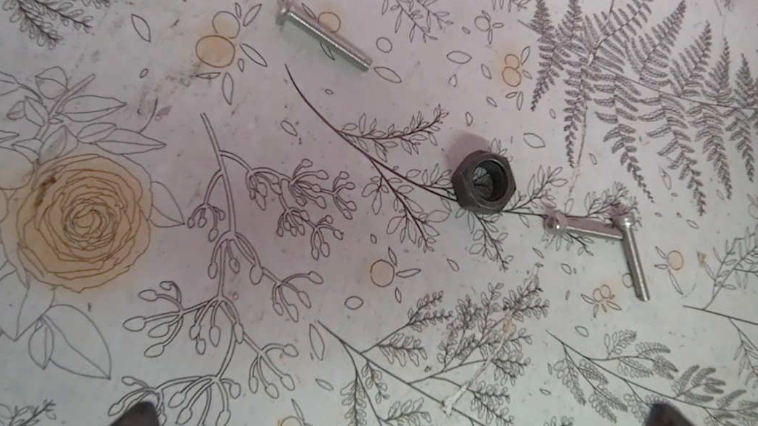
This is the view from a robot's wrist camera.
Only counting the approach direction, the black nut is forward of the fingertip plane by 0.10 metres.
Right now, the silver screw at <290, 9> is 0.14 metres from the gripper tips.
Seen from the wrist camera, the black nut is offset from the fingertips by 0.03 metres to the right.
